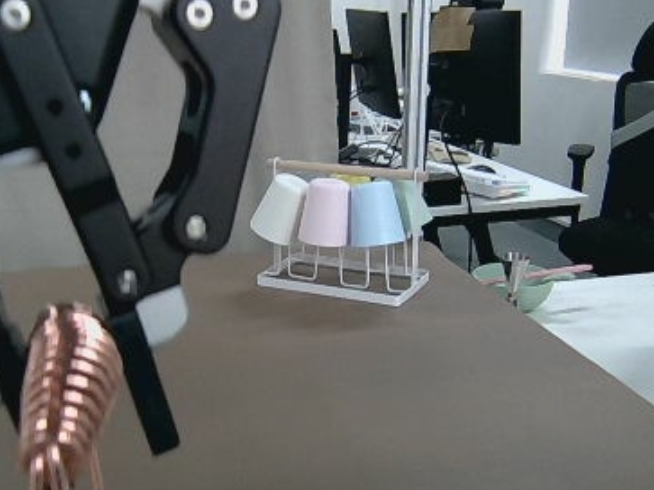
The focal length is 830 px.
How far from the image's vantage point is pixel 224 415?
33.09 inches

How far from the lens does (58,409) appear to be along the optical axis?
0.531 feet

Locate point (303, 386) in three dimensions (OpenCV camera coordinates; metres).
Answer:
(-0.026, 0.156, 0.908)

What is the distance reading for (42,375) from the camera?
169mm

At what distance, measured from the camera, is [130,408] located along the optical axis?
33.71 inches

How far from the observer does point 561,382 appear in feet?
3.01

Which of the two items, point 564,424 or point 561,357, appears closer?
point 564,424

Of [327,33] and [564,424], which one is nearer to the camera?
[564,424]

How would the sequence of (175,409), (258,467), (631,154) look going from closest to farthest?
(258,467) → (175,409) → (631,154)

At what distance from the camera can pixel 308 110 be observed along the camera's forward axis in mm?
1978

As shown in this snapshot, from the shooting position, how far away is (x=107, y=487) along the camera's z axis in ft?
2.32

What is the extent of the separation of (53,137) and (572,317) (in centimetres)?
130.9

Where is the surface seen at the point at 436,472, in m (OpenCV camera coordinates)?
(0.098, 0.203, 0.736)

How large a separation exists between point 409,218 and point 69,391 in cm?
105.8

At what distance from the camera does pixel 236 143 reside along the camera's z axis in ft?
0.62

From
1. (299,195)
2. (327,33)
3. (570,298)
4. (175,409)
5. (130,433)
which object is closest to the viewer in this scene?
(130,433)

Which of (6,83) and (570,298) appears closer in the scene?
(6,83)

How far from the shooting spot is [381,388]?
2.963 feet

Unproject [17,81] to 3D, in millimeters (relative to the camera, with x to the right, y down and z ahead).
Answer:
(-62, -32, 166)

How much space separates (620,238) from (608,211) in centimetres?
42.1

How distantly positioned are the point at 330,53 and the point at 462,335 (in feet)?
3.52

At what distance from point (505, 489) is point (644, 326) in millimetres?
736

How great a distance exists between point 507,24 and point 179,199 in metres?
2.04
